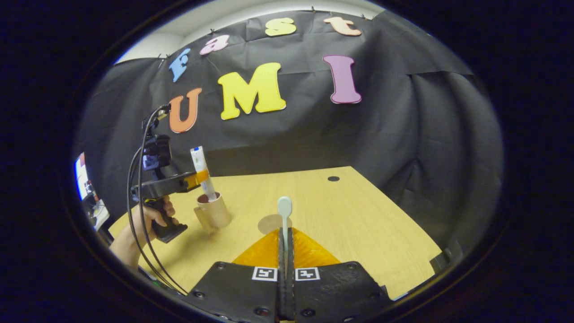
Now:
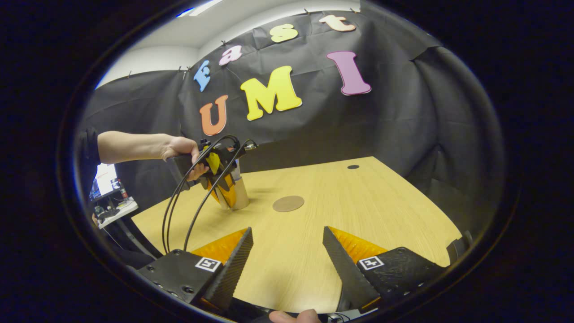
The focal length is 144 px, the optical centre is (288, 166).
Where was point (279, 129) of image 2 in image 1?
[257, 133]
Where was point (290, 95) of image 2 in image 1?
[274, 96]
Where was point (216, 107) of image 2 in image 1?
[187, 101]
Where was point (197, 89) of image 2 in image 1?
[170, 79]
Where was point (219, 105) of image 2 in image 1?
[191, 98]
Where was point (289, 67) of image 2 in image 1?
[277, 64]
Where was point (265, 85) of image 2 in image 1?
[247, 81]
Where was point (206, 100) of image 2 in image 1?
[177, 92]
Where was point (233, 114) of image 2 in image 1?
[205, 111]
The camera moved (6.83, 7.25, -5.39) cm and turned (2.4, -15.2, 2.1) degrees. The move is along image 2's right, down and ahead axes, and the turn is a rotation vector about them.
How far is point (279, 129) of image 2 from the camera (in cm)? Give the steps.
In image 1: (257, 133)
Lens distortion: too large to triangulate
Depth ≈ 76.7 cm
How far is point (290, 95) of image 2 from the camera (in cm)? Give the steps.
In image 1: (274, 96)
Lens distortion: too large to triangulate
Depth ≈ 68.4 cm
